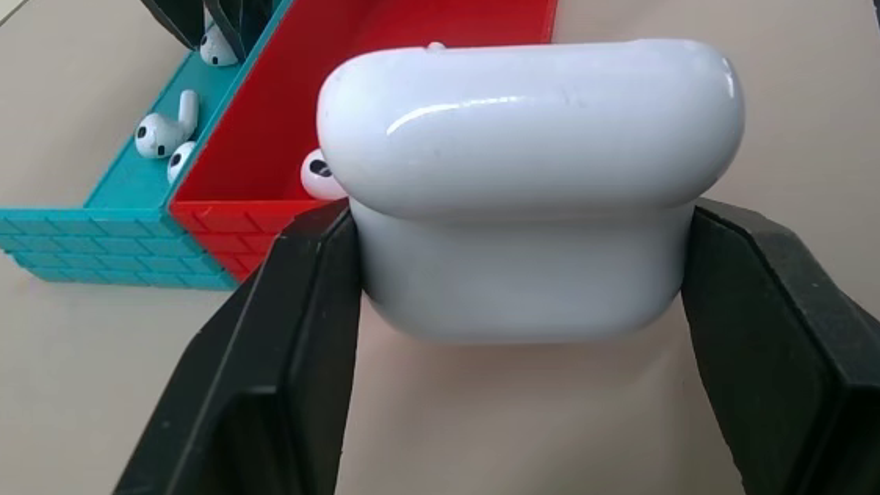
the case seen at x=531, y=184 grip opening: 43mm
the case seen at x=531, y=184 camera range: 71mm
